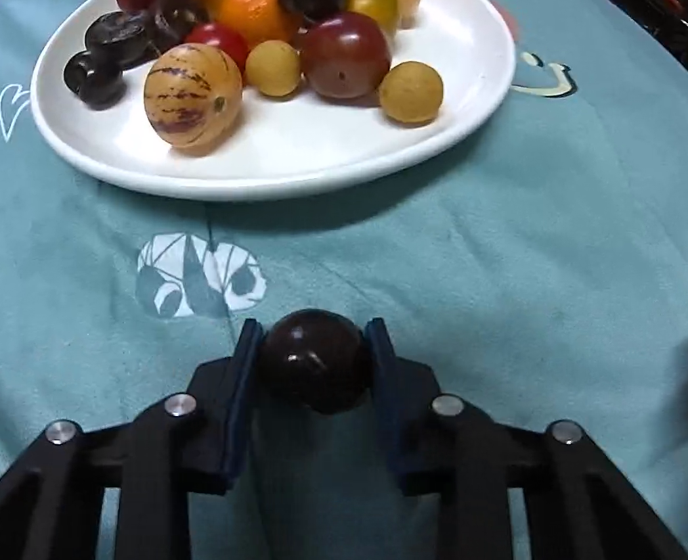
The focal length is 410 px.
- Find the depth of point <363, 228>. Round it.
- Approximately 15 centimeters.
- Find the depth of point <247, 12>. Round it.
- Approximately 16 centimeters.
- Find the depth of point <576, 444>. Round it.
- Approximately 7 centimeters.
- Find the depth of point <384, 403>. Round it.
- Approximately 9 centimeters.
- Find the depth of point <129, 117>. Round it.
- Approximately 16 centimeters.
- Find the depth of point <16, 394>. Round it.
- Approximately 11 centimeters.
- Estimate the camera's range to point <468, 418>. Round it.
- Approximately 8 centimeters.
